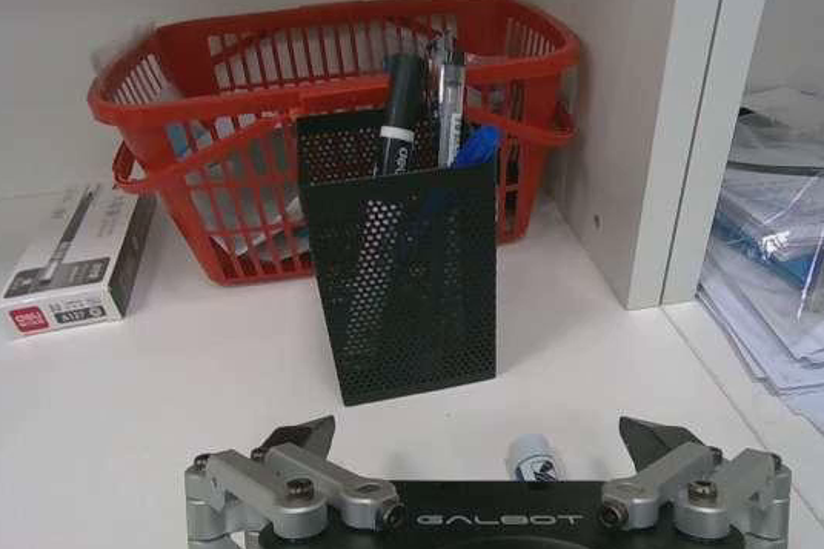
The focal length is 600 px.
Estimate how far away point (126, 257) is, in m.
0.357
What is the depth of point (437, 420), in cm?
26.5
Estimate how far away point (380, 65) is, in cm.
44.0
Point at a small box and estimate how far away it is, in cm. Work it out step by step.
Position in the image: (76, 260)
Edge pixels: (29, 246), (134, 283)
Size in the image = √((134 - 29)² + (283 - 246)²) = 111 px
Physical size ≈ 6.8 cm
Depth = focal length · physical size / size in the image = 600 · 6.8 / 111 = 36.8 cm
